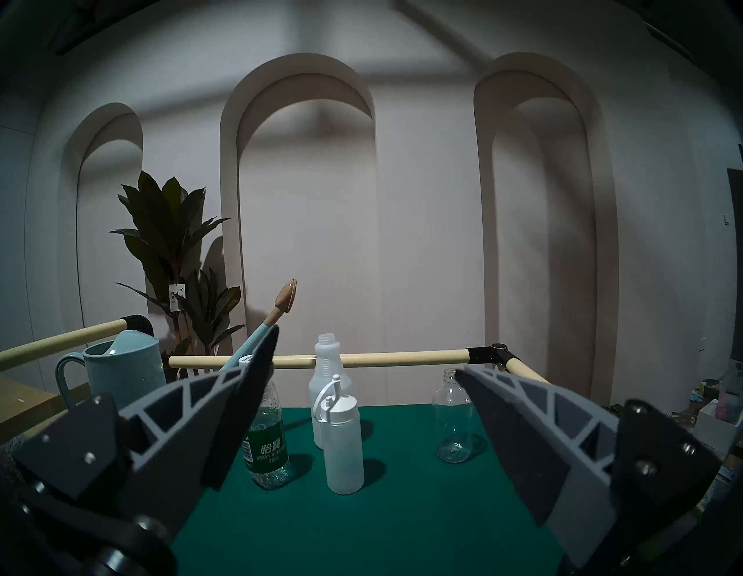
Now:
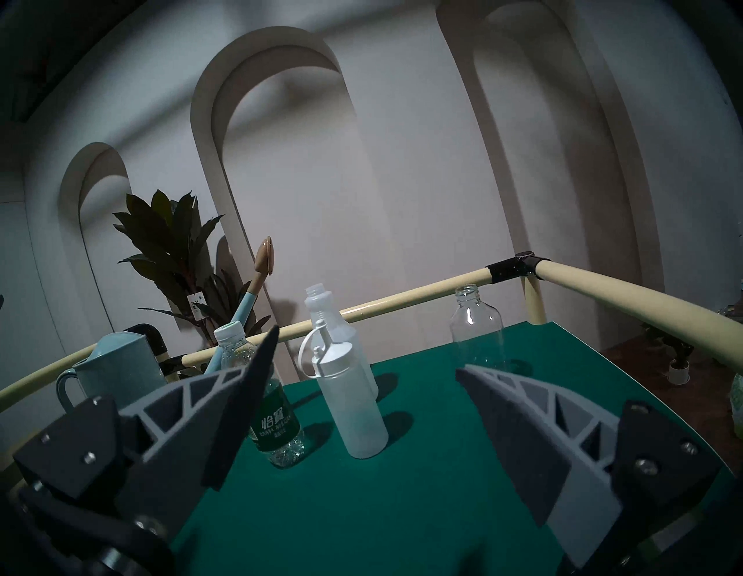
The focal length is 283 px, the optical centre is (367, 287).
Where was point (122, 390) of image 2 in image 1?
[131, 389]
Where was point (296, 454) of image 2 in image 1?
[278, 479]
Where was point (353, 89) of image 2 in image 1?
[380, 139]
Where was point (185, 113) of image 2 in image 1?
[219, 108]
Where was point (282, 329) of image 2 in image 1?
[278, 356]
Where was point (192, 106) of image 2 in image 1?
[227, 104]
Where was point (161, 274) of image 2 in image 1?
[149, 255]
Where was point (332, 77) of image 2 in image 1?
[364, 121]
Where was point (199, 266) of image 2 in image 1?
[188, 258]
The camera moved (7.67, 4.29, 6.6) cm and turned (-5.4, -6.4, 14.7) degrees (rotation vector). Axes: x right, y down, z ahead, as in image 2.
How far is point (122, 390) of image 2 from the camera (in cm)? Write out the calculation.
In image 1: (131, 389)
Lens distortion: too large to triangulate
Depth: about 31.1 cm
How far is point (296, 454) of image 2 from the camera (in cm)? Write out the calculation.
In image 1: (278, 479)
Lens distortion: too large to triangulate
Depth: about 33.1 cm
